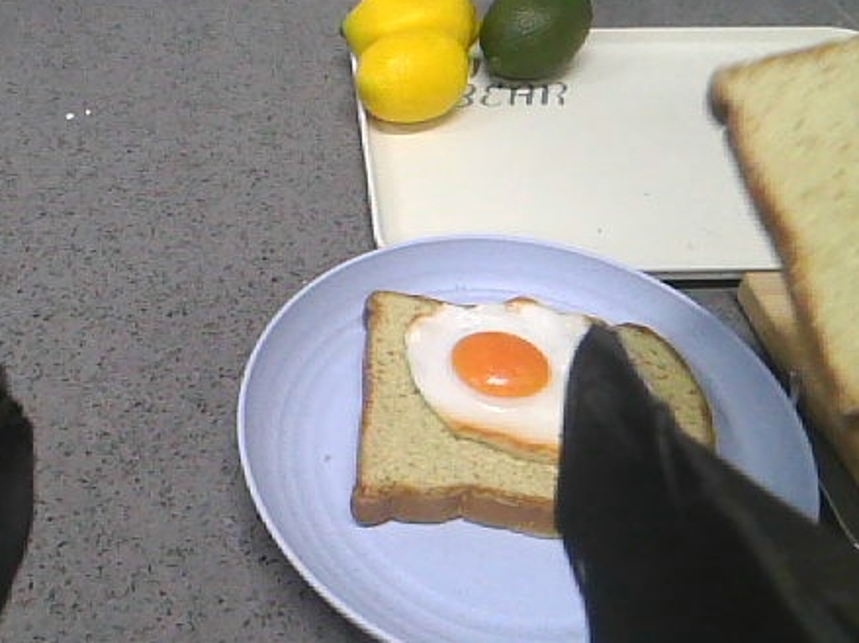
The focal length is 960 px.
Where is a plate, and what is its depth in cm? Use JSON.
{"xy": [478, 602], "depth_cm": 35.2}
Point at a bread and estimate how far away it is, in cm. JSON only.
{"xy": [834, 124], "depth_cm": 29.1}
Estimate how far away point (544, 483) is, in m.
0.366
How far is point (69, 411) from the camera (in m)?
0.425
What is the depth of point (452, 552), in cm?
36.9
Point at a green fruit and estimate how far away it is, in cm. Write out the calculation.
Location: (535, 28)
Opposite edges: (482, 24), (589, 24)
Apparent size = 589 − 482 = 107 px
Real size ≈ 6.9 cm
Depth = focal length × real size ÷ apparent size = 960 × 6.9 ÷ 107 = 61.9 cm
